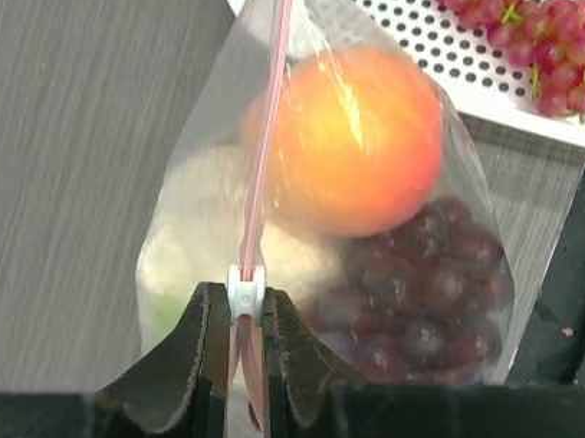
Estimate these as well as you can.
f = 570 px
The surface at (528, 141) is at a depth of 41.5 centimetres.
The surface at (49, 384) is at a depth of 47.5 centimetres.
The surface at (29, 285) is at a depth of 47.8 centimetres.
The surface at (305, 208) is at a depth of 20.5 centimetres.
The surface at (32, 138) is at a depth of 47.8 centimetres.
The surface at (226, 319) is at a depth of 11.7 centimetres.
